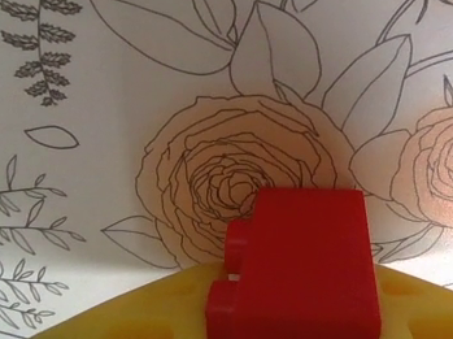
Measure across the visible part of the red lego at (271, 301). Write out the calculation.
True span ≈ 2.4 cm
Edges: (208, 301), (378, 301)
Span in the image = 378 − 208 = 170 px
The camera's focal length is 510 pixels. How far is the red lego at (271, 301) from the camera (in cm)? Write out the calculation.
Distance = focal length × true span / span in the image = 510 × 2.4 / 170 = 7.2 cm
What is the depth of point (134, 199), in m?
0.095
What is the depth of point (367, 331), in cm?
6.5
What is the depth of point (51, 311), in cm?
10.5
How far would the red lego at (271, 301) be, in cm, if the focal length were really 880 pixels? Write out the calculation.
Distance = focal length × true span / span in the image = 880 × 2.4 / 170 = 12.4 cm
